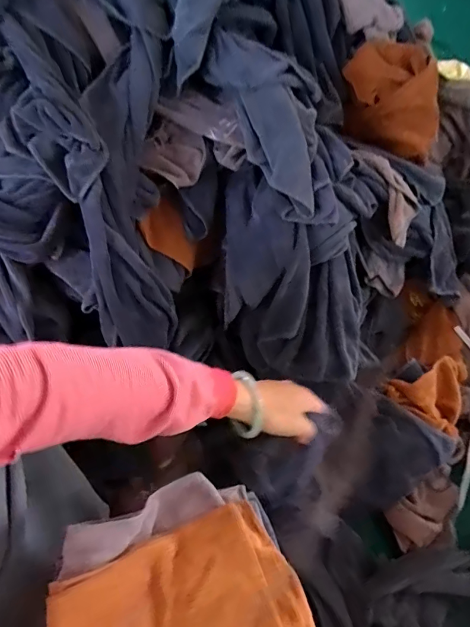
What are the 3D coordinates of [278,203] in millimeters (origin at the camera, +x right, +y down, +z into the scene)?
(56, -142, 546)

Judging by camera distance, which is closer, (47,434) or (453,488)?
(47,434)

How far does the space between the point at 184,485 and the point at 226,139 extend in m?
0.43

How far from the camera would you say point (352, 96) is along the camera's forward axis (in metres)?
0.66

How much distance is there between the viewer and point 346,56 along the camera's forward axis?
0.66 meters

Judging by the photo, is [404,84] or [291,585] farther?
[404,84]

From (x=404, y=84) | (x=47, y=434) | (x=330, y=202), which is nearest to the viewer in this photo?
(x=47, y=434)

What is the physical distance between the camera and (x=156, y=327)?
55.2 cm

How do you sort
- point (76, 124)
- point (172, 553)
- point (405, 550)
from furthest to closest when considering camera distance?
1. point (405, 550)
2. point (76, 124)
3. point (172, 553)

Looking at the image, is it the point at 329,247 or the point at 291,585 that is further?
the point at 329,247

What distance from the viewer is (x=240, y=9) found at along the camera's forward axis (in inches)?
21.70

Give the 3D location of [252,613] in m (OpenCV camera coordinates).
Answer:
(0.013, 0.226, 0.319)

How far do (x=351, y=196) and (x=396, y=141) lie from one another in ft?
0.60

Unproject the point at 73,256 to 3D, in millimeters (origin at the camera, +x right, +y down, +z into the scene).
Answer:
(-199, -70, 521)

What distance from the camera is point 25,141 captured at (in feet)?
1.55

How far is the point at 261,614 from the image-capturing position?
1.049ft

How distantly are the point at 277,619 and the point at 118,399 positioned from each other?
0.670 feet

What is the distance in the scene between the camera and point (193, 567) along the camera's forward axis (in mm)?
331

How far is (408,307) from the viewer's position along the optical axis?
0.72 m

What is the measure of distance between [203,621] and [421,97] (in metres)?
0.70

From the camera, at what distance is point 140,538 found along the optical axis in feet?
1.12

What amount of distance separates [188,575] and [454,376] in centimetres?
47.5

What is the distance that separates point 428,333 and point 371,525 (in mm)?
303
